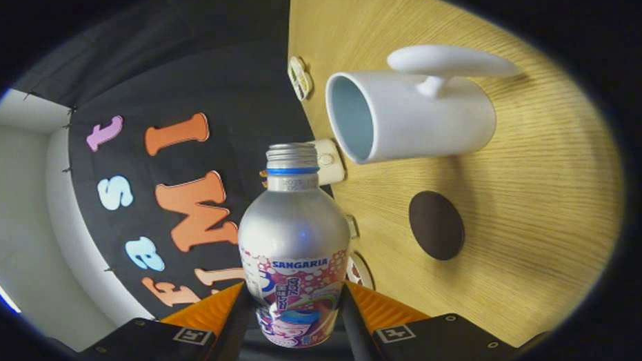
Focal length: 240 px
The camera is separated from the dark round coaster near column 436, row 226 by 211 millimetres.
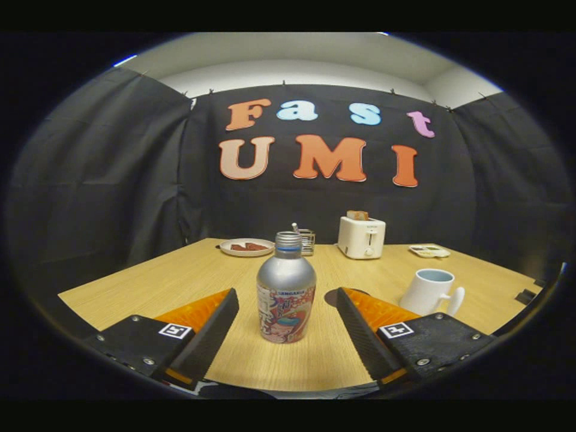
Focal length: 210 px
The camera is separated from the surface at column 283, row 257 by 175 millimetres.
